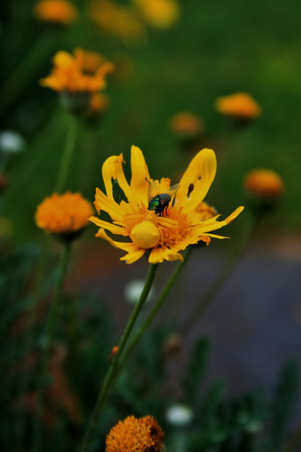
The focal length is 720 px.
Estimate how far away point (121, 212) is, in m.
0.166
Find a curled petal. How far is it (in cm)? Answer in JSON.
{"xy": [139, 175], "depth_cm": 17.2}
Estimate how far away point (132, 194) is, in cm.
17.1
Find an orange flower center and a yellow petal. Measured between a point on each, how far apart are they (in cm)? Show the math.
Orange flower center: at (163, 224), depth ≈ 15.7 cm
Yellow petal: at (196, 180), depth ≈ 17.0 cm
Gap across the image ≈ 1.3 cm
Depth gap = 17.0 - 15.7 = 1.3 cm
Distance = sqrt(gap across the image^2 + depth gap^2) = sqrt(1.3^2 + 1.3^2) = 1.8 cm
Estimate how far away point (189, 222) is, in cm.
16.4
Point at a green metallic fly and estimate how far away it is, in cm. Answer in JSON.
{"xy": [160, 198], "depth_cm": 16.2}
